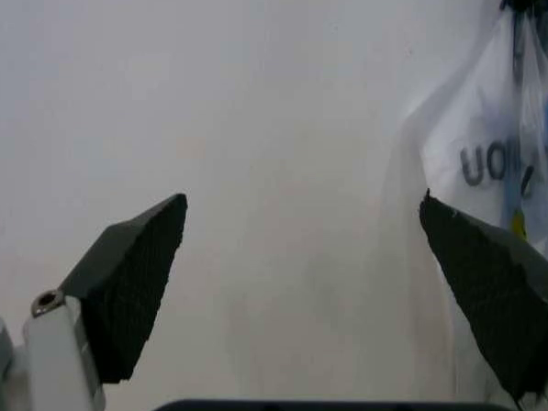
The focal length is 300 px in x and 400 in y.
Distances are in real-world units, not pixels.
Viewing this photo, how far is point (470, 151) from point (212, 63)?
289 millimetres

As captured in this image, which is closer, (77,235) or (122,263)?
(122,263)

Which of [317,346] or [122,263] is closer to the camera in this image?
[122,263]

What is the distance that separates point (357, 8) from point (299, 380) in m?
0.355

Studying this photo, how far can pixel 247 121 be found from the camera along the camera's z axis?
1.139 ft

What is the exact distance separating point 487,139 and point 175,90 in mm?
344

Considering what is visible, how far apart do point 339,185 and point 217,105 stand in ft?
0.529

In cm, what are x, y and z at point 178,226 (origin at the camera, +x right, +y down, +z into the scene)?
(-3.8, 0.6, 12.1)

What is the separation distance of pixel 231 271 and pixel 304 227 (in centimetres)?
9.9

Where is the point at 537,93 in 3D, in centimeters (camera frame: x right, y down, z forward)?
(30.8, -9.9, 34.5)

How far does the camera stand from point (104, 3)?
0.317 metres

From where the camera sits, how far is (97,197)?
13.62 inches

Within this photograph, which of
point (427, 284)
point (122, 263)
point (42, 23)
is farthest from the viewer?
point (427, 284)

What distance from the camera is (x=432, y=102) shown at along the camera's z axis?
351 mm

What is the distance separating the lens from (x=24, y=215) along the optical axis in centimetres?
34.2

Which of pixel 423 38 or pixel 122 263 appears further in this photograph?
pixel 423 38

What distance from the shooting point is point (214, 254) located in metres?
0.367

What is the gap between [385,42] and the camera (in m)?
0.346

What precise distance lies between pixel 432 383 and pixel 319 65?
35.2 cm

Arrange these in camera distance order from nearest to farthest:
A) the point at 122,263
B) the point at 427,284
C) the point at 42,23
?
the point at 122,263 → the point at 42,23 → the point at 427,284

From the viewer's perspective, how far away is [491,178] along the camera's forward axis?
0.317 m

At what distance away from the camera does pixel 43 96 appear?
0.326 m

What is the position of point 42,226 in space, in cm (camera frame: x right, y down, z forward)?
(-26.7, 1.8, 34.6)
